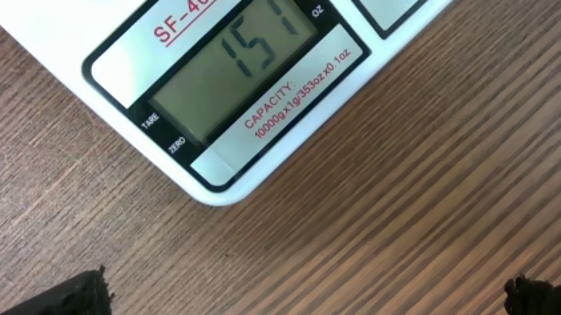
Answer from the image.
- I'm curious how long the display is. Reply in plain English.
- I'd say 5.1 cm.
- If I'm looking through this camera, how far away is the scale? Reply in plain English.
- The depth is 12.5 cm.
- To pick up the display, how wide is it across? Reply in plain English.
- 1.9 cm wide.
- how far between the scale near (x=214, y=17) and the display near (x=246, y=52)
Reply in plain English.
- Best guess: 1.3 cm.
